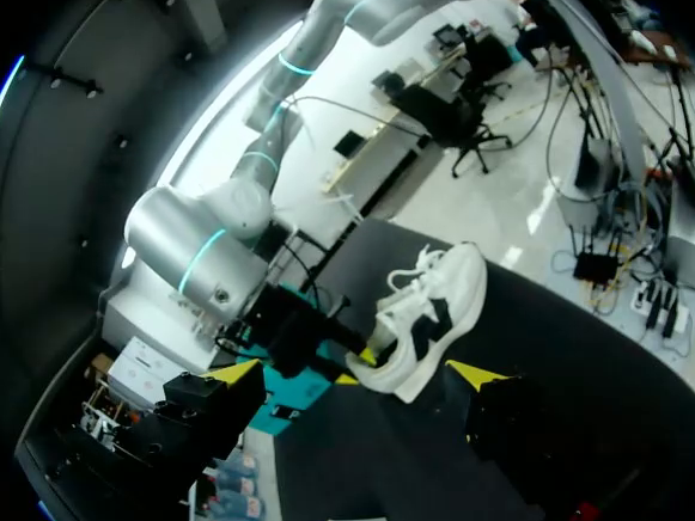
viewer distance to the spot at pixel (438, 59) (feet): 9.3
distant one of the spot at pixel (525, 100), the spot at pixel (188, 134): spot at pixel (188, 134)
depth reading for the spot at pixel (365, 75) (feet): 9.1
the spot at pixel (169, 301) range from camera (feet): 10.3
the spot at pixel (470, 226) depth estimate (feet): 5.3
